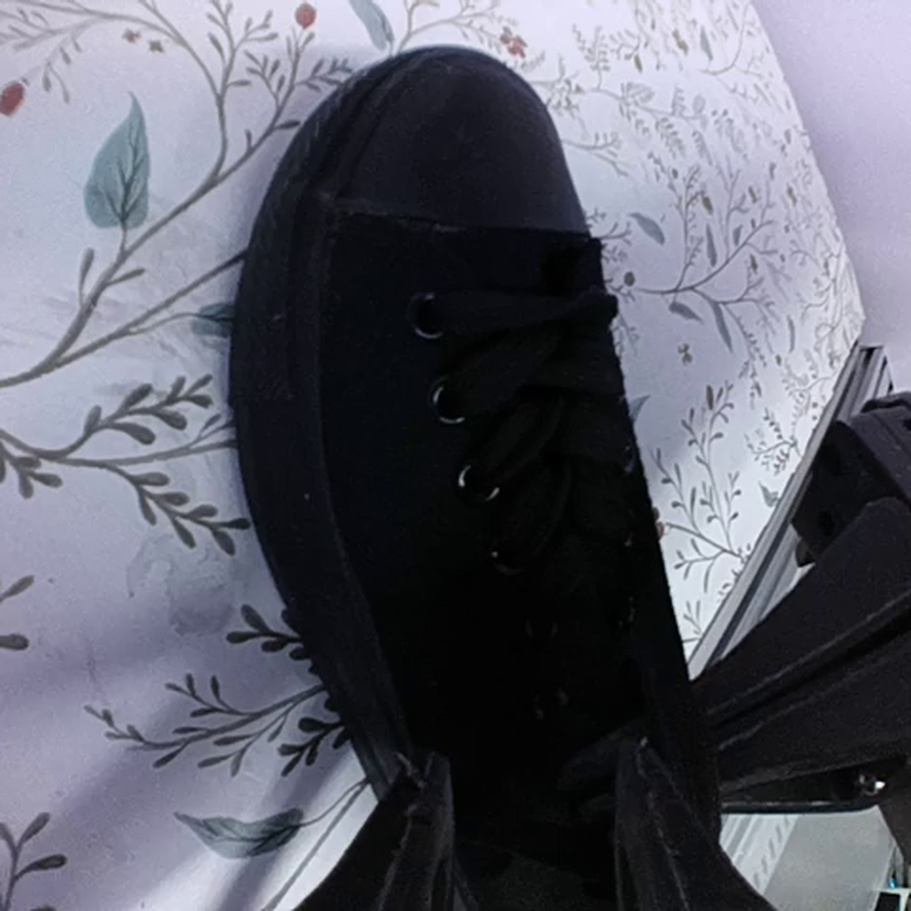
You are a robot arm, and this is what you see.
Prompt: If the gripper wants to line up with the floral cloth at [141, 750], which way should it move laterally?
Response: Left

Prompt: If the robot picked up the floral cloth at [141, 750], which horizontal direction would it need to carry it to reach the black canvas shoe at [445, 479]?
Response: Right

Prompt: Is advancing the gripper 0.1 m too little to take its fingertips up to the black canvas shoe?
Response: No

Prompt: Relative to the photo, should the floral cloth at [141, 750] be pushed down or up so it arrives at the black canvas shoe?
Response: Up

